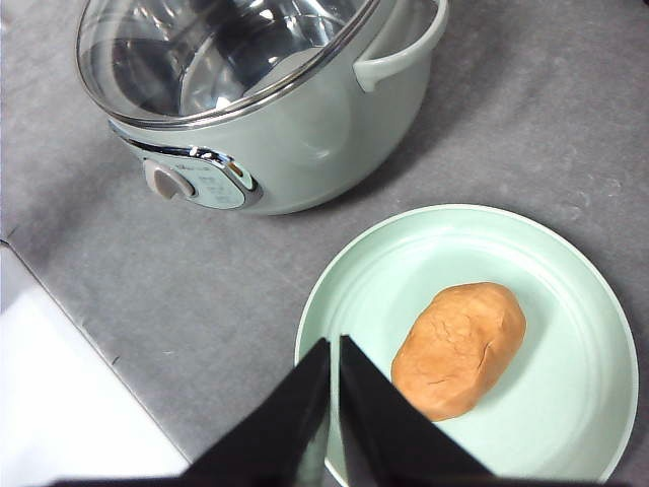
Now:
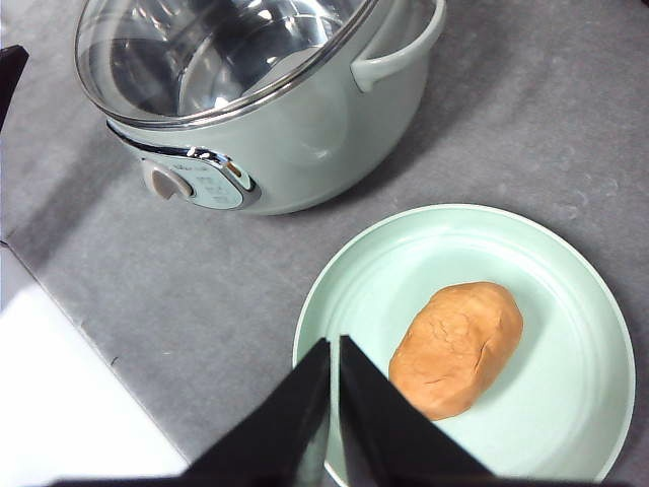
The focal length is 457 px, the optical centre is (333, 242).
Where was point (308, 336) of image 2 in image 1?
[309, 336]
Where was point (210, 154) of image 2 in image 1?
[212, 154]
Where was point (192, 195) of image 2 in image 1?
[193, 194]
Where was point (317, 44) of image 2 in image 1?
[319, 44]
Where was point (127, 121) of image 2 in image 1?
[129, 120]
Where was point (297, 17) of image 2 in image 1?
[299, 17]
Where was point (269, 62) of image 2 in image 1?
[270, 62]
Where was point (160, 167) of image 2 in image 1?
[162, 167]
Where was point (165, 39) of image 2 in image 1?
[167, 38]
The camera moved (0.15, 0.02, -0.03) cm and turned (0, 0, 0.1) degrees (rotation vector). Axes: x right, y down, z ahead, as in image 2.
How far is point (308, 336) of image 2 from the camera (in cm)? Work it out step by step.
Match in image 1: (309, 336)
Lens distortion: small
With the camera's turn undone = (309, 336) rotated by (0, 0, -0.1) degrees = (309, 336)
Shift in x = 309 - 308 = 1 px, too small to triangulate
Depth by eye ≈ 31.6 cm
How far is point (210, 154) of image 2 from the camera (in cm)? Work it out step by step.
Match in image 1: (212, 154)
Lens distortion: small
With the camera's turn undone = (212, 154) rotated by (0, 0, -0.1) degrees = (212, 154)
Shift in x = 212 - 210 = 2 px, too small to triangulate
Depth by eye ≈ 29.0 cm
